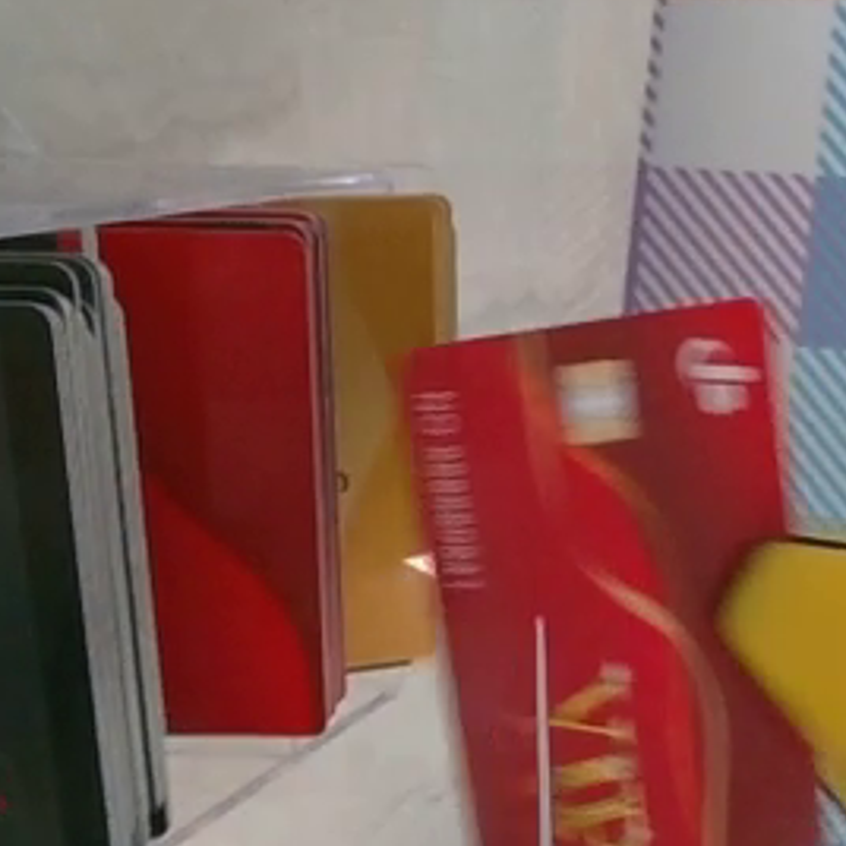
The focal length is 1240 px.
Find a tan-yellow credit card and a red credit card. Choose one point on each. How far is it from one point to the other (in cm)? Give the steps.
Tan-yellow credit card: at (389, 241), depth ≈ 20.7 cm
Red credit card: at (595, 459), depth ≈ 17.2 cm
Gap across the image ≈ 5.1 cm
Depth gap = 20.7 - 17.2 = 3.5 cm
Total distance = √(gap across the image² + depth gap²) = √(5.1² + 3.5²) = 6.2 cm
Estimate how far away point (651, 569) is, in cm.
17.5
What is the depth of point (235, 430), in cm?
19.1
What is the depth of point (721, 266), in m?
0.664
